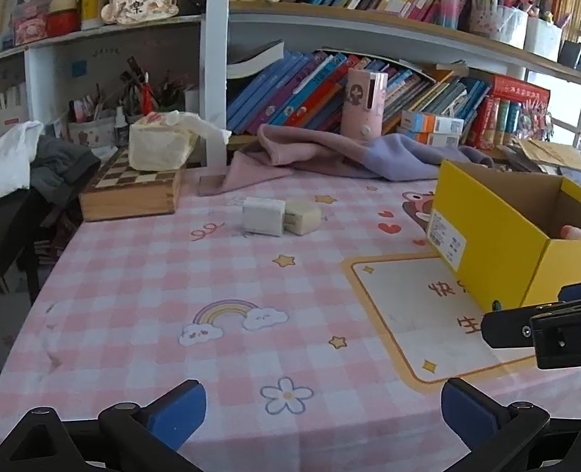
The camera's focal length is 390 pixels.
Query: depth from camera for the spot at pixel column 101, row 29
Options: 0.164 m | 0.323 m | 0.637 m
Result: 0.637 m
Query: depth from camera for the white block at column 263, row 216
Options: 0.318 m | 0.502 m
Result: 0.502 m
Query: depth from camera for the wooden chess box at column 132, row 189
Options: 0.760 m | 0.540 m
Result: 0.540 m
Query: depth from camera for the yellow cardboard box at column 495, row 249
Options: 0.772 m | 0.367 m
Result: 0.367 m
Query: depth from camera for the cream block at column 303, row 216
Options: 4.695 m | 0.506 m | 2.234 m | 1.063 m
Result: 0.506 m
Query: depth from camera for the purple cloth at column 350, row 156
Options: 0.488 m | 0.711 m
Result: 0.711 m
